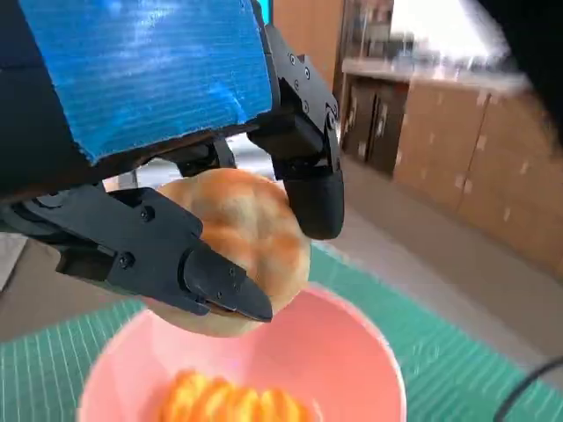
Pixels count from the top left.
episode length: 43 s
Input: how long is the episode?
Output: 43 s
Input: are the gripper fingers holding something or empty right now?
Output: They're closed around a round, bread-like item.
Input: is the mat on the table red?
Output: No, it's green.
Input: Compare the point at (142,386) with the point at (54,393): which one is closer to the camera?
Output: The point at (142,386).
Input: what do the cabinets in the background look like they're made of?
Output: They look like they're made of wood.
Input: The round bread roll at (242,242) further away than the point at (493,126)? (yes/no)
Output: No.
